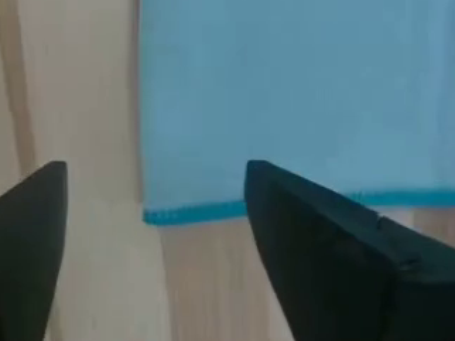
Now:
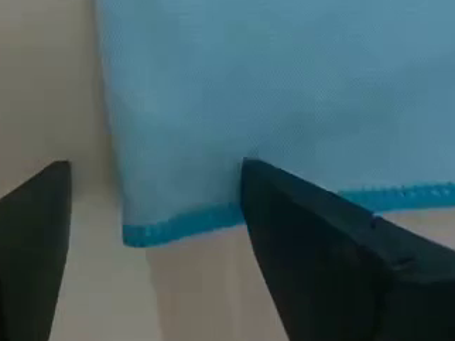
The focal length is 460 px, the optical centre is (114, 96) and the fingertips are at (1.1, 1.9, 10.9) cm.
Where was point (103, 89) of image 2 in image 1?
[138, 109]
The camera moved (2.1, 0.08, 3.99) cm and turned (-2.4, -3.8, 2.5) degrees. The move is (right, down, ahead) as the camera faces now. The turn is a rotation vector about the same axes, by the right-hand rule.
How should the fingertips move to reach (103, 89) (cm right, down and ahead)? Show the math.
Match in image 1: (138, 109)
Lens distortion: small
Without the rotation = (138, 109) rotated by (2.4, 3.8, -2.5) degrees = (169, 88)
Parallax in x = 169 - 103 = 66 px
Pixels from centre = 169 - 114 = 55 px
Depth = (focal length * move right - pixels from centre * move ahead) / parallax = (460 * 2.1 - 55 * 3.99) / 66 = (966 - 219.45) / 66 = 746.55 / 66 = 11.3 cm
Right of the camera = (x - centre x) * depth / focal length = (103 - 114) * 11.3 / 460 = -0.3 cm
Down from the camera = (y - centre y) * depth / focal length = (89 - 96) * 11.3 / 460 = -0.2 cm
From the fingertips = (right, down, depth) - fingertips = (-0.3, -0.2, 11.3) - (1.1, 1.9, 10.9) = (-1.4, -2.1, 0.4) cm
Would closing now pinch that exact spot? maybe
